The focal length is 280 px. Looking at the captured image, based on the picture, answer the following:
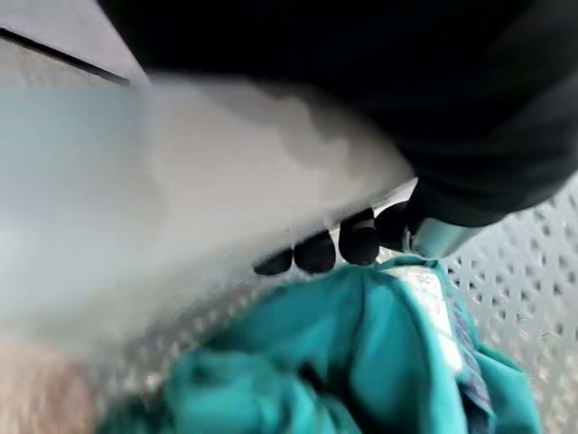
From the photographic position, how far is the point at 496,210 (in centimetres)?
7.3

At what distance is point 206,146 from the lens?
0.060 metres

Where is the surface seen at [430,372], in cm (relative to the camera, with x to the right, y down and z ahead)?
(4.4, 4.5, 9.3)

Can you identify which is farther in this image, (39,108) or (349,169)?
(349,169)

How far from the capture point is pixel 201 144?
60 mm

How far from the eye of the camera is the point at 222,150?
2.40 inches

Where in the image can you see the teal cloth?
(362, 361)

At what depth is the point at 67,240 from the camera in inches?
2.01

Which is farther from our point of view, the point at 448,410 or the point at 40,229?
the point at 448,410

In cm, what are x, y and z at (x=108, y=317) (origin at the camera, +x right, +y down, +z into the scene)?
(-3.8, 1.7, 5.8)

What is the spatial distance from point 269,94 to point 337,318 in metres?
0.087

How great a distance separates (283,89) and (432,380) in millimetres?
97

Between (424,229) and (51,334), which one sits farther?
(424,229)

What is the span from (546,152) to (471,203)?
0.022 metres

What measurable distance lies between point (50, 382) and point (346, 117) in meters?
0.157

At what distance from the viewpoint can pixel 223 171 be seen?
61mm

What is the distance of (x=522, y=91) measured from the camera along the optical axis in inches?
1.84

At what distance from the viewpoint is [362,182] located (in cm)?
7.1
